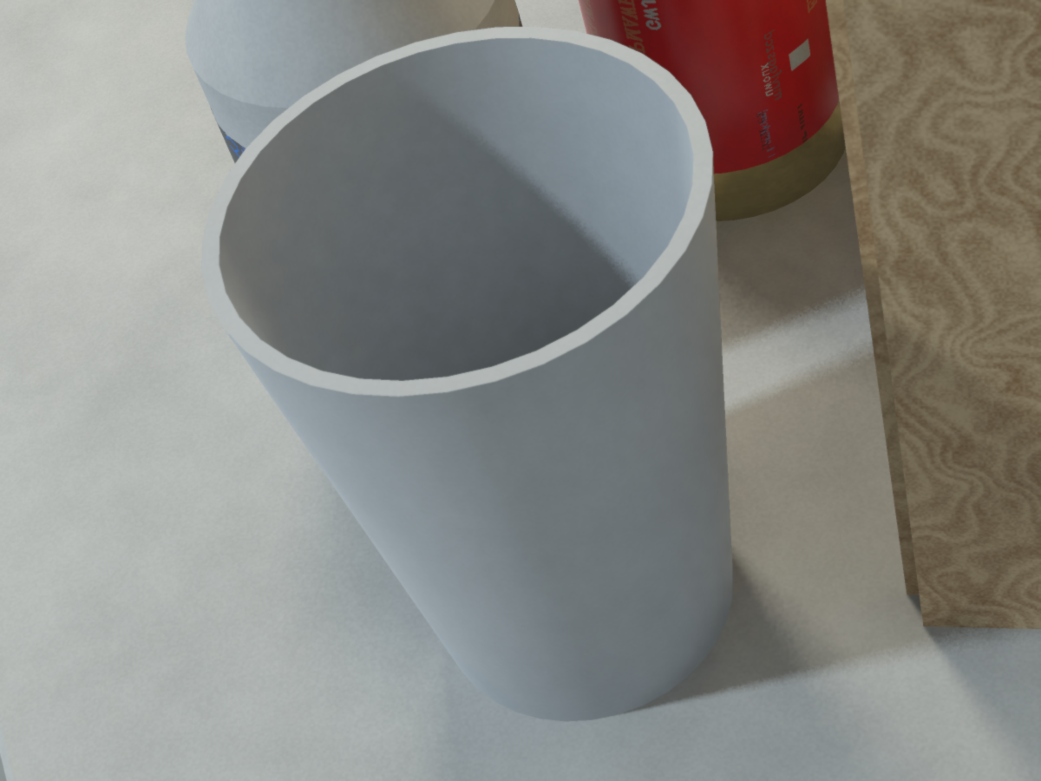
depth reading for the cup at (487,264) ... 37 centimetres.
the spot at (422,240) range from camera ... 37 centimetres.
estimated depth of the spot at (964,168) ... 28 centimetres.
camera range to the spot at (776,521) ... 40 centimetres.
